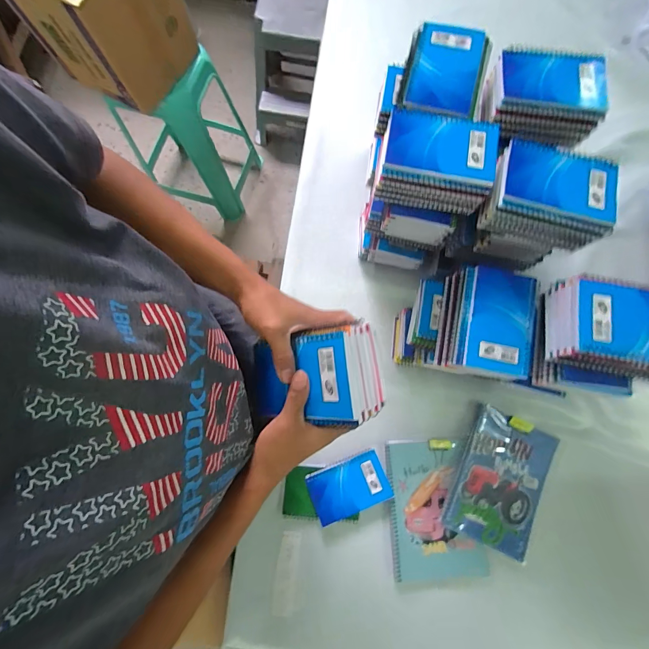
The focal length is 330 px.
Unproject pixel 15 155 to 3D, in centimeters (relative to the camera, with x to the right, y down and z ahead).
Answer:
(-15.4, -8.4, 16.7)

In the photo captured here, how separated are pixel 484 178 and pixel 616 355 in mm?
238

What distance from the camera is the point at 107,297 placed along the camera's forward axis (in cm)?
20.3

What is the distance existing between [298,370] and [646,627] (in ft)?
2.35

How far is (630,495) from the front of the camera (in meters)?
0.59

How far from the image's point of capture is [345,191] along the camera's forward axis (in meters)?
0.69

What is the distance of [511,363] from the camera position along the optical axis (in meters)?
0.41

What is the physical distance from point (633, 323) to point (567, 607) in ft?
1.63

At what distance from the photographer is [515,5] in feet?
2.82

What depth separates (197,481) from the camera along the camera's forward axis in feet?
0.81

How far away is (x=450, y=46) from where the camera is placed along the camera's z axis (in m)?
0.43

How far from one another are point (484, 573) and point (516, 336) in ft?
1.31

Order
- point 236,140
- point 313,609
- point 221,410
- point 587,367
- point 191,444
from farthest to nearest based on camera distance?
point 236,140 > point 313,609 > point 587,367 > point 221,410 > point 191,444

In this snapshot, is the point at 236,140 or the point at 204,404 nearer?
the point at 204,404

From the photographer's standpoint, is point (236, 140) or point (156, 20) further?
point (236, 140)

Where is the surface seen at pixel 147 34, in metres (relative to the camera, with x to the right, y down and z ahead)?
(-0.425, -0.694, 0.800)

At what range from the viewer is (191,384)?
241 mm

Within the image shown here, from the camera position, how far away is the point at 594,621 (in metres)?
0.53

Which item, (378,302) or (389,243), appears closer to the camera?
(389,243)

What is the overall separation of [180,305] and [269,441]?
160mm

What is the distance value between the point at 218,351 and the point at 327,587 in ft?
1.61

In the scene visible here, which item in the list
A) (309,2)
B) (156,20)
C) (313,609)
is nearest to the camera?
(313,609)

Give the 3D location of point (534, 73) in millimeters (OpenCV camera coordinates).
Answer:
(265, -316, 421)
